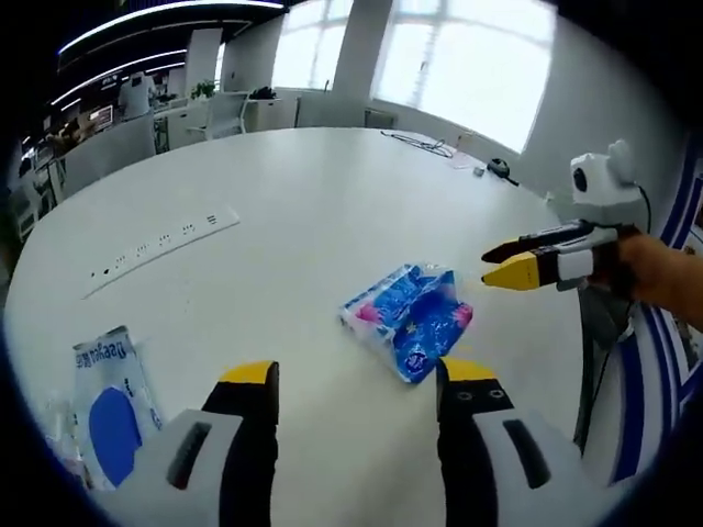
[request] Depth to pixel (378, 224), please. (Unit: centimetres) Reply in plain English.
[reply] About 37.9 centimeters from the camera.
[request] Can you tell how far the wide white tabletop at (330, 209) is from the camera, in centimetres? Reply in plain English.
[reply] Estimated at 38.5 centimeters.
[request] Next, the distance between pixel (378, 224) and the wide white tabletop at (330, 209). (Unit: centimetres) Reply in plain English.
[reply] I get 8.6 centimeters.
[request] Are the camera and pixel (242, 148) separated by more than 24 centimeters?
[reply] Yes.
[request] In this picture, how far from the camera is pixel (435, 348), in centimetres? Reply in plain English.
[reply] Roughly 20.9 centimeters.
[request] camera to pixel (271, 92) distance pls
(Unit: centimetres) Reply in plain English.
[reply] It's about 242.3 centimeters away.
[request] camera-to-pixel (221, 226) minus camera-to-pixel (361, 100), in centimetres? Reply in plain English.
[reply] I'd say -190.3 centimeters.
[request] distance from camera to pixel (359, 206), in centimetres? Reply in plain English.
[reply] I'd estimate 41.1 centimeters.
